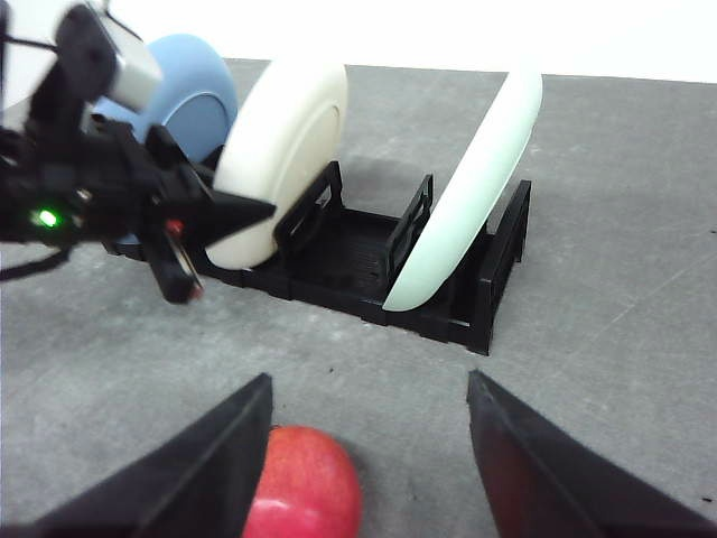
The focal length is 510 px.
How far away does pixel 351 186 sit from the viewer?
1.823ft

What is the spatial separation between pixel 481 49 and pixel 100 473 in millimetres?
657

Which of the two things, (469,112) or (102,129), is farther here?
(469,112)

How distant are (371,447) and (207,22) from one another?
0.779 m

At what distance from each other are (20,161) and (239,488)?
0.268m

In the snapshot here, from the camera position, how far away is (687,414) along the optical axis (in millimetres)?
327

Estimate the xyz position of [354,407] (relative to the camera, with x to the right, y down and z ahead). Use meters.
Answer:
(-0.010, 0.099, 0.360)

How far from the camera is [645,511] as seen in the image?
7.0cm

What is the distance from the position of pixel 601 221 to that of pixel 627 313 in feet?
0.359

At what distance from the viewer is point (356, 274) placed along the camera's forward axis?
449 mm

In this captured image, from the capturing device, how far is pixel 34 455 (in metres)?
0.363

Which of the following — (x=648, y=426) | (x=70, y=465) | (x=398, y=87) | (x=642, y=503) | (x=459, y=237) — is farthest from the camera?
(x=398, y=87)

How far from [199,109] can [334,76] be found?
142 mm

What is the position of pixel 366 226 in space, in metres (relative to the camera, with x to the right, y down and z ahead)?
(-0.001, -0.040, 0.491)

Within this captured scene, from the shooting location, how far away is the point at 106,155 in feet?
1.008

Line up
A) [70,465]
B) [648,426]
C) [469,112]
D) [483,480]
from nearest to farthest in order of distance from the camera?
1. [483,480]
2. [648,426]
3. [70,465]
4. [469,112]

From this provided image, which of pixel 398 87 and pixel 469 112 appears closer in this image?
pixel 469 112

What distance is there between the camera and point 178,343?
1.387 ft

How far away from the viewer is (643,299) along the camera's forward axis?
0.395 metres

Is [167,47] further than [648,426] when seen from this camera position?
Yes

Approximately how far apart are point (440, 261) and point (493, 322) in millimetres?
120

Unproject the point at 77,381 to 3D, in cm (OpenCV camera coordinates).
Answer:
(-23.2, 9.1, 40.7)

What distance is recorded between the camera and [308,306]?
0.436m
